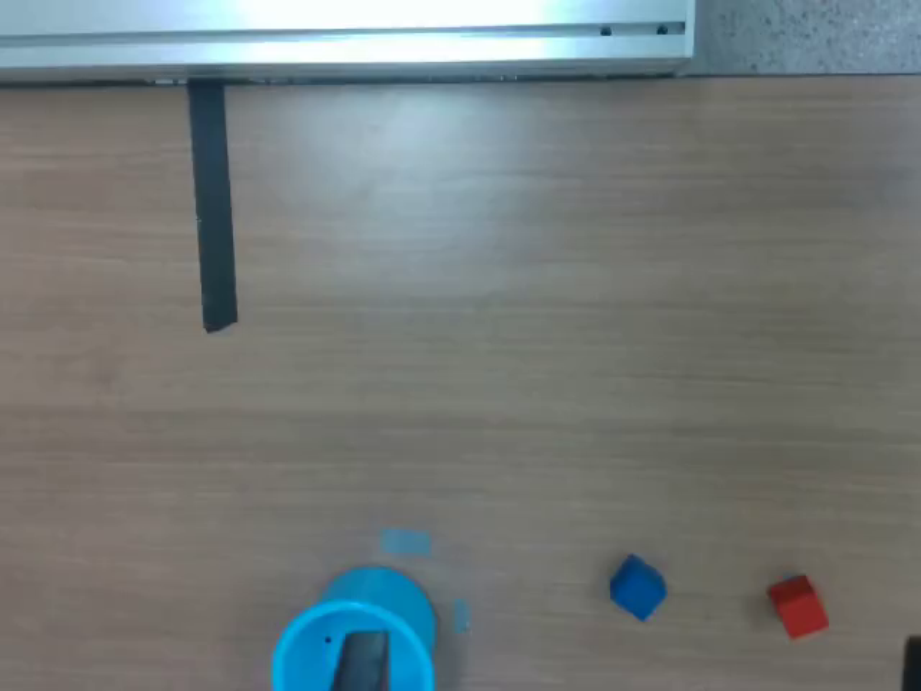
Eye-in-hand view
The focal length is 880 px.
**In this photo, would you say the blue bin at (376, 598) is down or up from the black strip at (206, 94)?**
down

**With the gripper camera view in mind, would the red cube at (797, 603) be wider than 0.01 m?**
yes

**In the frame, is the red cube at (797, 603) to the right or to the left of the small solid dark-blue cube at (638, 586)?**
right

